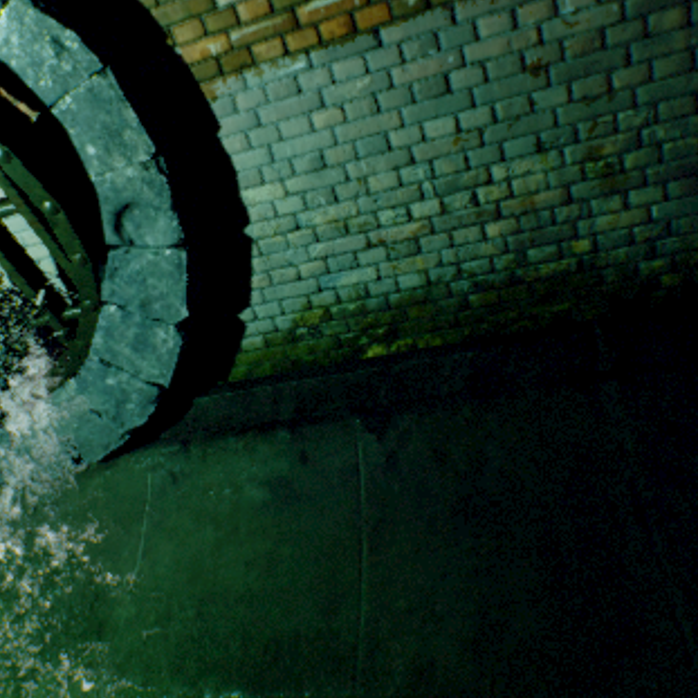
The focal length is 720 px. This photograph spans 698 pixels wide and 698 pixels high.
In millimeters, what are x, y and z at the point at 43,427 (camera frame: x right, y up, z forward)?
(-1777, -445, 4075)

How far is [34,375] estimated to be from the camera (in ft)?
13.6

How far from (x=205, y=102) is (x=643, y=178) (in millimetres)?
1982

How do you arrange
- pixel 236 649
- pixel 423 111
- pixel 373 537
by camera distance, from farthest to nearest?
pixel 373 537 > pixel 236 649 > pixel 423 111

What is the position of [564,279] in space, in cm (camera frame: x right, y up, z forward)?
(102, 35, 357)

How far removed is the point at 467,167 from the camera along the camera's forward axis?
3.27 m

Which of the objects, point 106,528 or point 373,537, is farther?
point 106,528

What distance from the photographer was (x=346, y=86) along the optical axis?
10.1ft

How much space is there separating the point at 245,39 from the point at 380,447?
2.13m

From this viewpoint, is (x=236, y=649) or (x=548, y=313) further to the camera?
(x=548, y=313)

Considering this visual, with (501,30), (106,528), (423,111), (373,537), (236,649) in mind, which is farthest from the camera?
(106,528)

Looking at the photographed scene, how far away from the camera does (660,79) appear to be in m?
2.99

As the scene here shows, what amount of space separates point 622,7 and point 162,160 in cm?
200

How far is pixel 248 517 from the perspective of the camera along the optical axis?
3875 mm

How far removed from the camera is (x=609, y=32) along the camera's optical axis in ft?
9.46

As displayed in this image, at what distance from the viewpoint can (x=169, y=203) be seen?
3.17 metres

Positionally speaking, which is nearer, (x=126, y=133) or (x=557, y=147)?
(x=126, y=133)

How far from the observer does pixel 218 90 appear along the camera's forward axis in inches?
123

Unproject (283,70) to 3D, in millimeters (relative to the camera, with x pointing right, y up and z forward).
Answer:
(-292, 1240, 3050)

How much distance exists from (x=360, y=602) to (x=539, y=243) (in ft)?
6.05

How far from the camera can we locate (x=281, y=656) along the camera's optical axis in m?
3.32

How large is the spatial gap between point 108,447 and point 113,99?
207 cm

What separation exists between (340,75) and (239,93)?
47 centimetres
